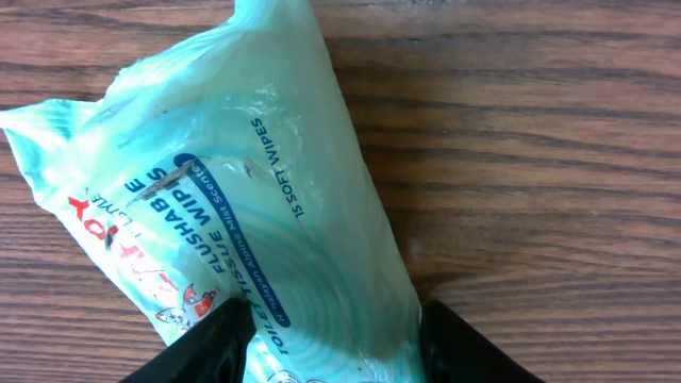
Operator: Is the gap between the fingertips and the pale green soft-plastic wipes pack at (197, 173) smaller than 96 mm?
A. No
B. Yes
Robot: B
